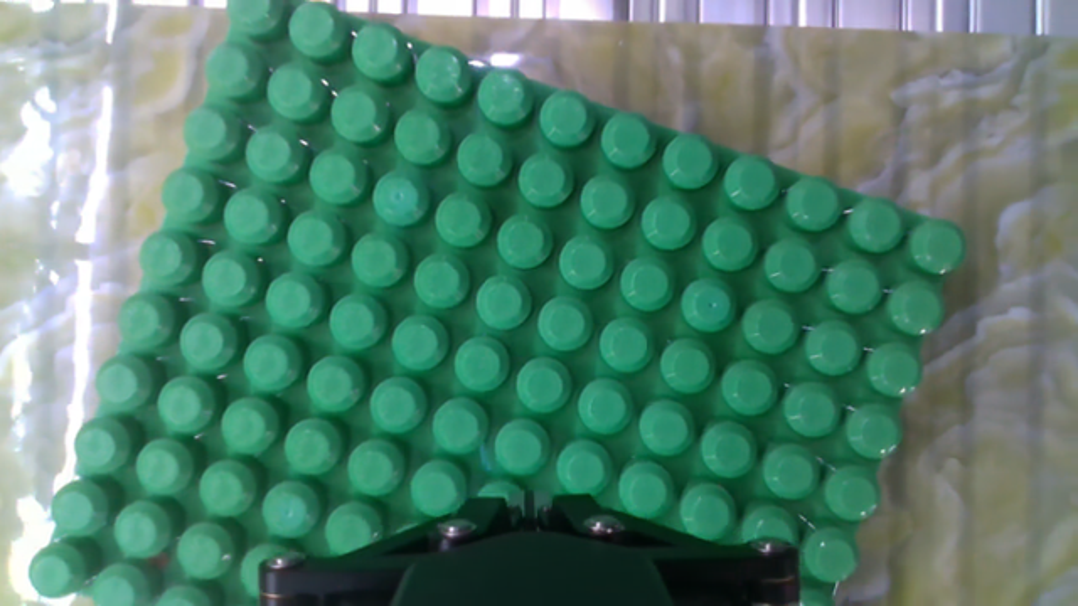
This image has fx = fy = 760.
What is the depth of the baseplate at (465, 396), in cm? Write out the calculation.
True size ≈ 37.0 cm
Endpoints: (142, 284), (855, 531)
Size in the image = √((855 − 142)² + (531 − 284)²) = 755 px
Depth = focal length × true size / size in the image = 760 × 37.0 / 755 = 37.2 cm
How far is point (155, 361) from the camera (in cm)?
37.3
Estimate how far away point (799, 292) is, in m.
0.372
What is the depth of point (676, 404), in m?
0.369
